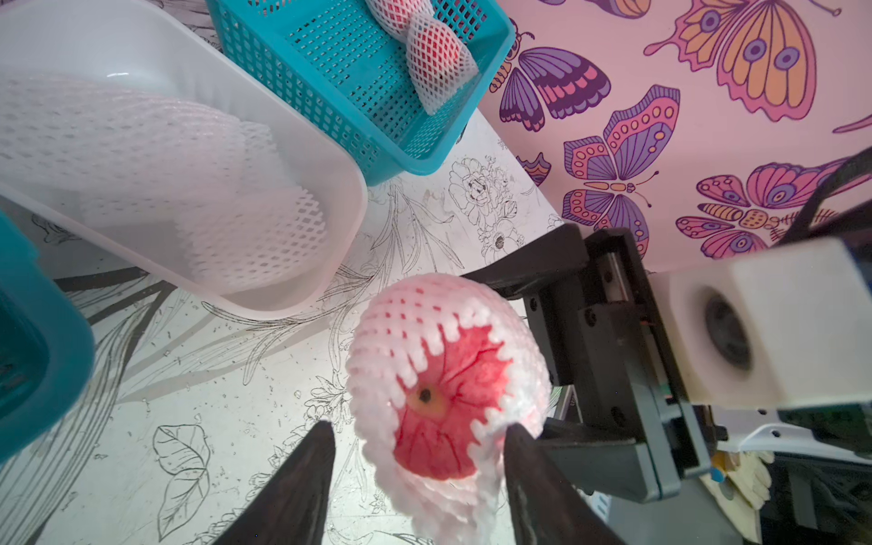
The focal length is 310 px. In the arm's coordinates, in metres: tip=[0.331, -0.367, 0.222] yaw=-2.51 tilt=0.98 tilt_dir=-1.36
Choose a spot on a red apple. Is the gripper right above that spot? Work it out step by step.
Red apple: at (447, 400)
Going straight down, the gripper lands at: (422, 439)
Error right in the image ≈ 0.005 m
Error up in the image ≈ 0.011 m
Image right, in the arm's axes = (cos(yaw), sin(yaw)) = (cos(-2.51), sin(-2.51)) = (-0.807, -0.590)
Image up, in the arm's axes = (-sin(yaw), cos(yaw)) = (0.590, -0.807)
Move = error right * image right + error up * image up = 0.005 * (-0.807, -0.590) + 0.011 * (0.590, -0.807) = (0.002, -0.012) m
Target = tip + move = (0.331, -0.367) + (0.002, -0.012) = (0.333, -0.379) m
Distance to move = sqrt(0.002^2 + (-0.012)^2) = 0.012 m
Lined up (within 0.02 m)? 0.012 < 0.02, so yes
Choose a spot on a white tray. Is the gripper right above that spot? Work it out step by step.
White tray: at (330, 189)
Going straight down, the gripper lands at: (422, 439)
Error right in the image ≈ -0.004 m
Error up in the image ≈ 0.188 m
Image right, in the arm's axes = (cos(yaw), sin(yaw)) = (cos(-2.51), sin(-2.51)) = (-0.807, -0.590)
Image up, in the arm's axes = (-sin(yaw), cos(yaw)) = (0.590, -0.807)
Move = error right * image right + error up * image up = -0.004 * (-0.807, -0.590) + 0.188 * (0.590, -0.807) = (0.114, -0.149) m
Target = tip + move = (0.331, -0.367) + (0.114, -0.149) = (0.445, -0.516) m
Distance to move = sqrt(0.114^2 + (-0.149)^2) = 0.188 m
Lined up (within 0.02 m)? 0.188 >= 0.02, so no
